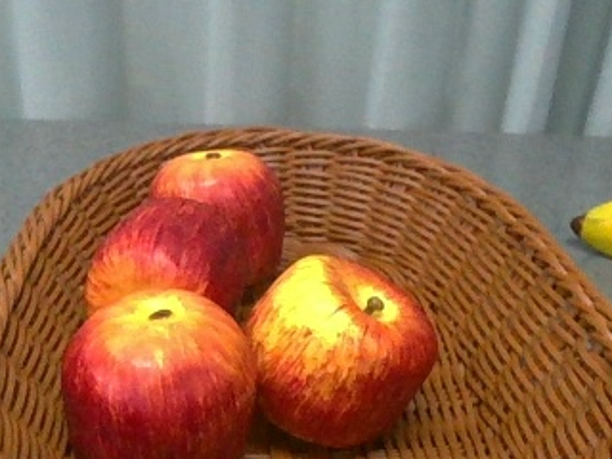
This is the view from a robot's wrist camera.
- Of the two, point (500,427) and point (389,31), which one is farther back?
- Point (389,31), I'd say.
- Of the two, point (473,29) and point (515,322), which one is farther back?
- Point (473,29), I'd say.
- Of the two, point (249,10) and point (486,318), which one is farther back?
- Point (249,10), I'd say.
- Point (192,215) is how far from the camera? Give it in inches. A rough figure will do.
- Maybe 12 inches.
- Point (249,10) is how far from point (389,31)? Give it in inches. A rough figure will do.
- roughly 5 inches
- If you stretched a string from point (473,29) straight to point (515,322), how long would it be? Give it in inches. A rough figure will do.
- About 16 inches, straight-line.
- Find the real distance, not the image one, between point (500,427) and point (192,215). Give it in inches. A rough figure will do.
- Around 6 inches.
